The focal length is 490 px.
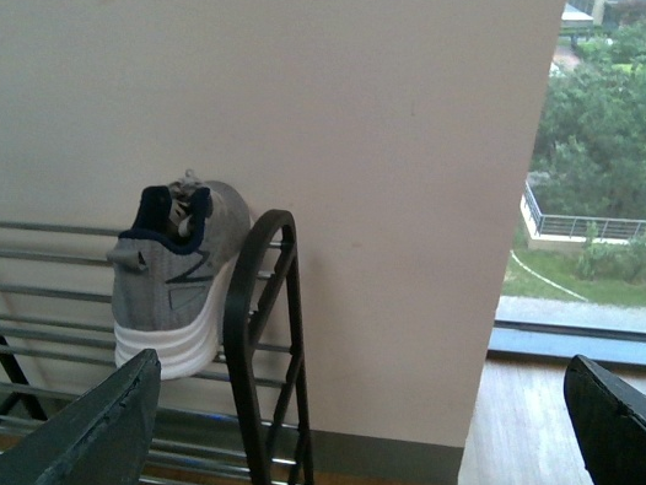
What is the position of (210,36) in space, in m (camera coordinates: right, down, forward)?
(-0.107, -0.196, 0.468)

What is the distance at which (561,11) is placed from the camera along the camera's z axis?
1.374ft

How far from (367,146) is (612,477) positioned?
43.8cm

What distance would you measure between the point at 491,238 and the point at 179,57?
37.3 centimetres

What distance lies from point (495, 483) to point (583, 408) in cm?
85.2

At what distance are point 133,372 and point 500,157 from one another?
18.24 inches

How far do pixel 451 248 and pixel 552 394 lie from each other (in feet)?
2.045

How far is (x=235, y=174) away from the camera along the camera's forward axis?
530 millimetres

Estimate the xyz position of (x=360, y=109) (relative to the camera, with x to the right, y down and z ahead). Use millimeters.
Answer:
(37, -129, 482)

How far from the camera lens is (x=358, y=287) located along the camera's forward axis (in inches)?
23.31

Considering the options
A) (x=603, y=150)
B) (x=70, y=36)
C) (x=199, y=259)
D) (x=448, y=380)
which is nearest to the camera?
(x=199, y=259)

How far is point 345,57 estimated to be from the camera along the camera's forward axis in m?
0.460

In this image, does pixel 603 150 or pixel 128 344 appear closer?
pixel 128 344

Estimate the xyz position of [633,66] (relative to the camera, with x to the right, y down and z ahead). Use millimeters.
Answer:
(528, -299, 834)

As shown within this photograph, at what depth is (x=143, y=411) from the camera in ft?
0.293

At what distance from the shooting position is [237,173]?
0.529 metres

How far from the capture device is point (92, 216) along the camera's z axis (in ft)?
1.935

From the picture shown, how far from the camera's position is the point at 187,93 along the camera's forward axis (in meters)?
0.499

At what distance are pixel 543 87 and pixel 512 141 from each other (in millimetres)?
55

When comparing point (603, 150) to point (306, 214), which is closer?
point (306, 214)

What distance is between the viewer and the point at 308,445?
70.8 centimetres

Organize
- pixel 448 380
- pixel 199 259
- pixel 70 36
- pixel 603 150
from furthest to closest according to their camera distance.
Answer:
pixel 603 150
pixel 448 380
pixel 70 36
pixel 199 259
